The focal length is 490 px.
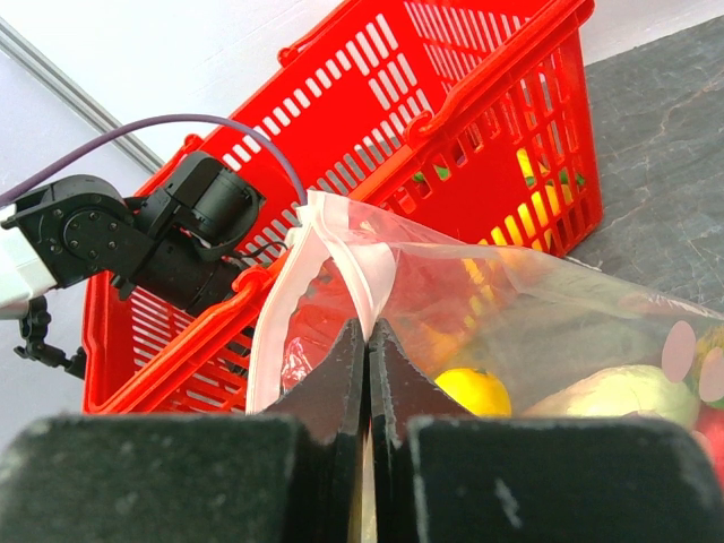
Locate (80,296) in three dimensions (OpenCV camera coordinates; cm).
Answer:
(-49.5, 4.5, 86.9)

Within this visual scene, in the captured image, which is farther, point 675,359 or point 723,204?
point 723,204

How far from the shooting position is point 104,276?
46.9cm

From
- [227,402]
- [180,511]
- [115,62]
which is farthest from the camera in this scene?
[115,62]

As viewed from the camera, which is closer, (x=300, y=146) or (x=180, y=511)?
(x=180, y=511)

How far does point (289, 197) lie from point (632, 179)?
1.260 feet

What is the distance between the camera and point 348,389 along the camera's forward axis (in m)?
0.090

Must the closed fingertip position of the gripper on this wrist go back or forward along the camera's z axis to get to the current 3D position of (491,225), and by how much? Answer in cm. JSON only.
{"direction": "forward", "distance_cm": 24.1}

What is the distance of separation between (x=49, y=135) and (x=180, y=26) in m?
0.325

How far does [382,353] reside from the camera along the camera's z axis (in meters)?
0.110

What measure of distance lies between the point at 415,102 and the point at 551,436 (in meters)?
0.624

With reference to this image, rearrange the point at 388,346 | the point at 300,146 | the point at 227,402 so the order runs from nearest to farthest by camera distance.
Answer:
the point at 388,346, the point at 227,402, the point at 300,146

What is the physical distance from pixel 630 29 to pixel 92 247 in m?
0.655

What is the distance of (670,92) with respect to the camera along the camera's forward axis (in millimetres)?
523

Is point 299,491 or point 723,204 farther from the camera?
point 723,204

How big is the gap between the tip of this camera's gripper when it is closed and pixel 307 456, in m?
0.110

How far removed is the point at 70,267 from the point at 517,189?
331 millimetres

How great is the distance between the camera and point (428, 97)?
607 mm

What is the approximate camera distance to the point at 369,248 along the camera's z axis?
0.472 feet

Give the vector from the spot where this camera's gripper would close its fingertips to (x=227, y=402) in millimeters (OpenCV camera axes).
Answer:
(-98, 77, 205)

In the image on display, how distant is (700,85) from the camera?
0.505m

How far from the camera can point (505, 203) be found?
15.07 inches

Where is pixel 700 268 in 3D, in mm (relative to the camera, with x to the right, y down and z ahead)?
(281, -2, 395)

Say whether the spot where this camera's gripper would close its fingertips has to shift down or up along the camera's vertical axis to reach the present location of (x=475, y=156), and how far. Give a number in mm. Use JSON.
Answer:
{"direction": "up", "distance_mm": 99}

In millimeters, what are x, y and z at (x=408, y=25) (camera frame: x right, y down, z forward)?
(54, -279, 552)

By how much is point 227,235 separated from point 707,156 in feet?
1.461

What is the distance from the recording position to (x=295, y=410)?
0.080m
